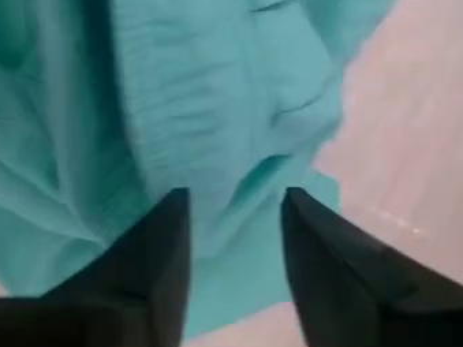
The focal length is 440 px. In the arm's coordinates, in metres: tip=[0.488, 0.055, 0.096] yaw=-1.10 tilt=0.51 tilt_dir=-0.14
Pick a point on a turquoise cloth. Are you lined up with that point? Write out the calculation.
Turquoise cloth: pixel (70, 48)
Going straight down, the gripper lands at: (157, 186)
Gap right in the image ≈ -0.040 m
Gap up in the image ≈ 0.045 m
Image right, in the arm's axes = (cos(yaw), sin(yaw)) = (cos(-1.10), sin(-1.10)) = (0.454, -0.891)
Image up, in the arm's axes = (-sin(yaw), cos(yaw)) = (0.891, 0.454)
Move = gap right × image right + gap up × image up = -0.040 × (0.454, -0.891) + 0.045 × (0.891, 0.454) = (0.022, 0.056) m
Goal = tip + move = (0.488, 0.055) + (0.022, 0.056) = (0.510, 0.111) m
Distance to move = √(0.022² + 0.056²) = 0.060 m
Lined up (within 0.02 m)? 0.060 ≥ 0.02, so no
